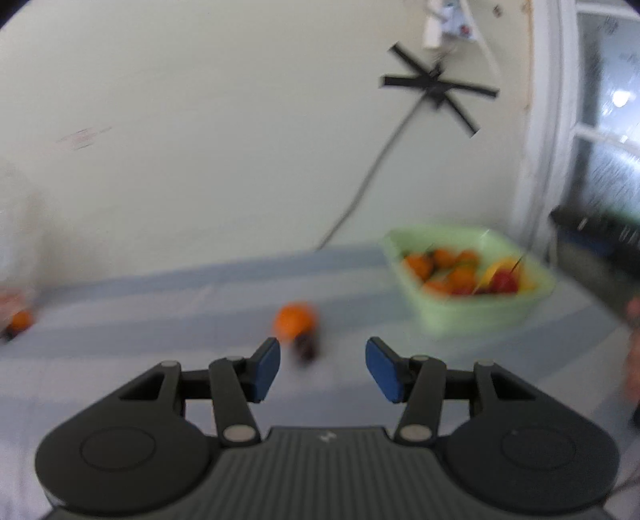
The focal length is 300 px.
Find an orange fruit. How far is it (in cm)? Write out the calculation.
Location: (419, 264)
Edge pixels: (408, 254), (430, 274)
Size in pixels = sqrt((430 - 408)^2 + (274 - 254)^2) = 30 px
Real size: about 3.4 cm
Depth = focal length * real size / size in pixels = 300 * 3.4 / 30 = 34.0 cm
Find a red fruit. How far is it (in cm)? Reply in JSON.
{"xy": [503, 282], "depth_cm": 23.8}
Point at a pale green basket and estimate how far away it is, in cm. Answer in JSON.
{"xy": [443, 317], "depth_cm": 25.0}
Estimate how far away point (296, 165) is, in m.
0.378
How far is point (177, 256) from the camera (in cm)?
39.3
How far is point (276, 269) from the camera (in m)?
0.396
